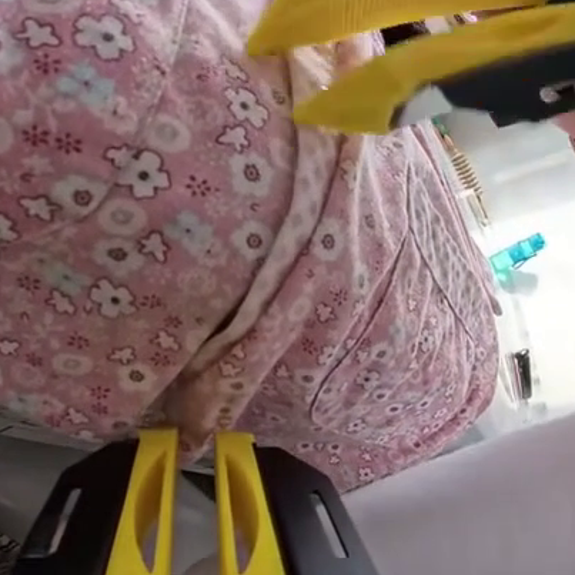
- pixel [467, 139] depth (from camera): 2.264 m
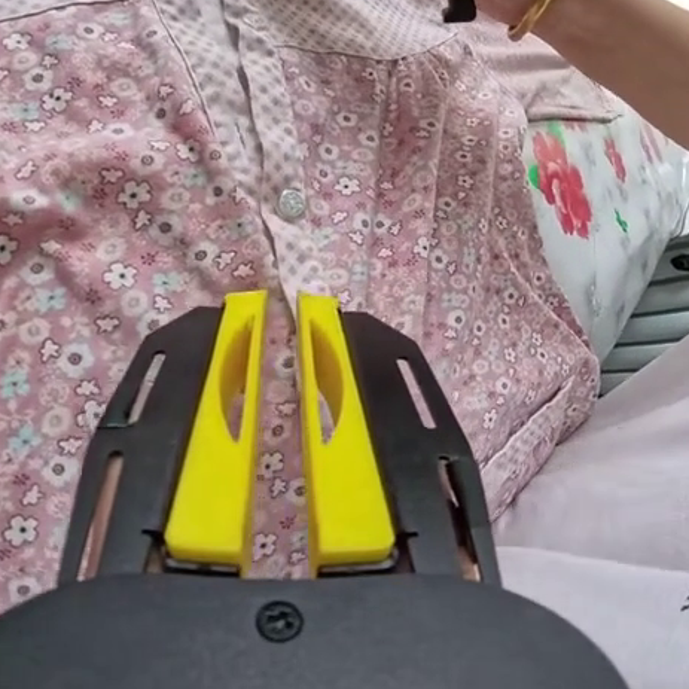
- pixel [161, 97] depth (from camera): 0.194 m
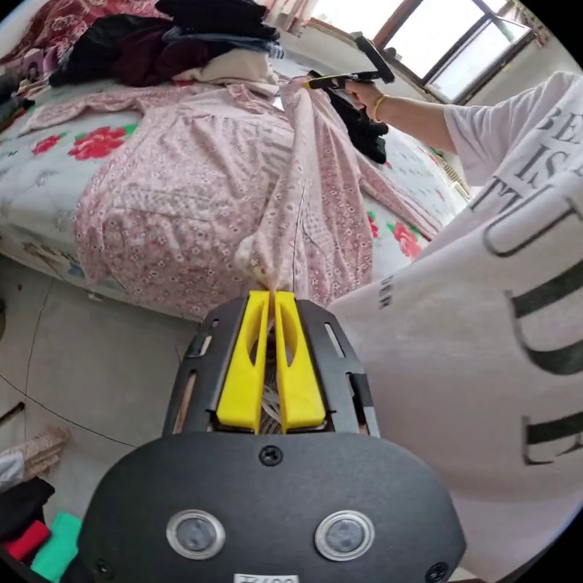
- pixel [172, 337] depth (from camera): 1.016 m
